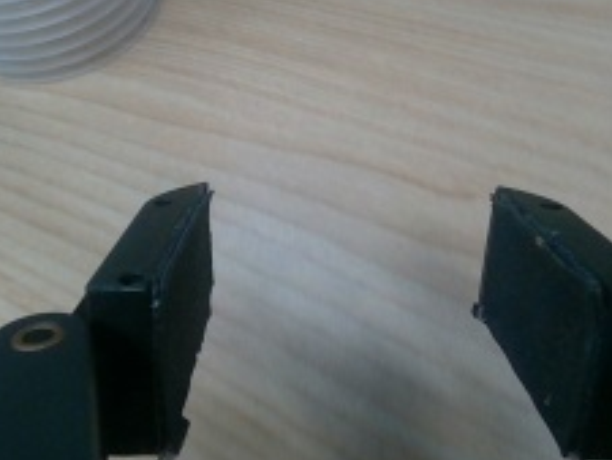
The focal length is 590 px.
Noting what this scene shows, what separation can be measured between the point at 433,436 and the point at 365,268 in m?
0.040

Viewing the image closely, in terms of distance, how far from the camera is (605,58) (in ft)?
0.559

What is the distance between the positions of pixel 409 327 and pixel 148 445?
7.0cm

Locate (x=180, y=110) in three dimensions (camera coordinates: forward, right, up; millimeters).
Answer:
(171, -37, 35)

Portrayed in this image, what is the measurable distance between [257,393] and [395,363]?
30 mm

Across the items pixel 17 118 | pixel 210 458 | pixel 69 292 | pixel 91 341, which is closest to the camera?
pixel 91 341

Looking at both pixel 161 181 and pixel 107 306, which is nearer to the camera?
pixel 107 306

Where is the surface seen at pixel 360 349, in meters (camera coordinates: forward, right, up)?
(0.129, 0.012, -0.026)

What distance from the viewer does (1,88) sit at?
0.596ft

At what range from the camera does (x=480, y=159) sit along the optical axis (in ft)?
0.506

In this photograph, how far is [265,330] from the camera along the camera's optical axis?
133 mm

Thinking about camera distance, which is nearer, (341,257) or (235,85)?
(341,257)

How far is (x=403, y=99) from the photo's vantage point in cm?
16.7

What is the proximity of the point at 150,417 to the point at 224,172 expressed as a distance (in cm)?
9.2

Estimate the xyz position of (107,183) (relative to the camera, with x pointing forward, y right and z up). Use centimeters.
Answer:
(15.8, -5.4, 1.3)

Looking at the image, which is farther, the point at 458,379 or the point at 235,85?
the point at 235,85

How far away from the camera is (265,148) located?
0.161 m

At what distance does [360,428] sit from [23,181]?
112 mm

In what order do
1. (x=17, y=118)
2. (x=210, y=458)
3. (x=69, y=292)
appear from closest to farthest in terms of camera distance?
1. (x=210, y=458)
2. (x=69, y=292)
3. (x=17, y=118)

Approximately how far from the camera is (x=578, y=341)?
0.075m

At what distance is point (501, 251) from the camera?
0.310 feet

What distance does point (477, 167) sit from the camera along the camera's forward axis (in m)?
0.153

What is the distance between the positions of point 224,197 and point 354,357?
5.4cm
